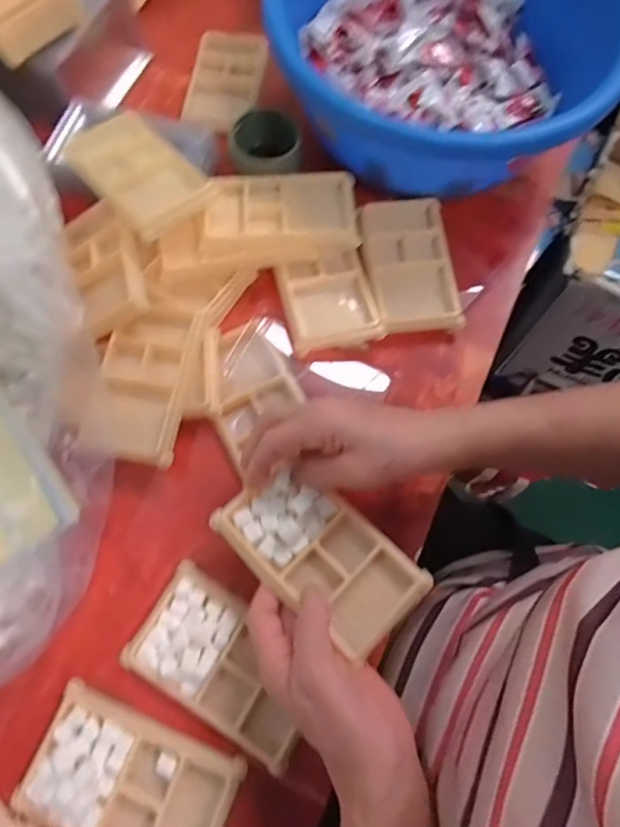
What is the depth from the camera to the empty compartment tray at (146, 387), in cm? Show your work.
Edges: (162, 307), (124, 459)
True size across the view ≈ 13.0 cm
Apparent size = √((162 − 124)² + (459 − 307)²) = 157 px
Focal length ≈ 500 px
Distance = focal length × true size / apparent size = 500 × 13.0 / 157 = 41.4 cm
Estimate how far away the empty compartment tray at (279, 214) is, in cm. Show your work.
Edges: (200, 225), (356, 218)
True size across the view ≈ 14.0 cm
Apparent size = √((356 − 200)² + (225 − 218)²) = 156 px
Distance = focal length × true size / apparent size = 500 × 14.0 / 156 = 44.9 cm
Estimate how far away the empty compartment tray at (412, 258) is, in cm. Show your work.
Edges: (394, 200), (422, 331)
True size across the view ≈ 12.4 cm
Apparent size = √((422 − 394)² + (331 − 200)²) = 134 px
Distance = focal length × true size / apparent size = 500 × 12.4 / 134 = 46.3 cm
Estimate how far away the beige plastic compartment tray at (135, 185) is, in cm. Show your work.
Edges: (91, 127), (186, 217)
True size across the view ≈ 11.7 cm
Apparent size = √((186 − 91)² + (217 − 127)²) = 131 px
Distance = focal length × true size / apparent size = 500 × 11.7 / 131 = 44.7 cm
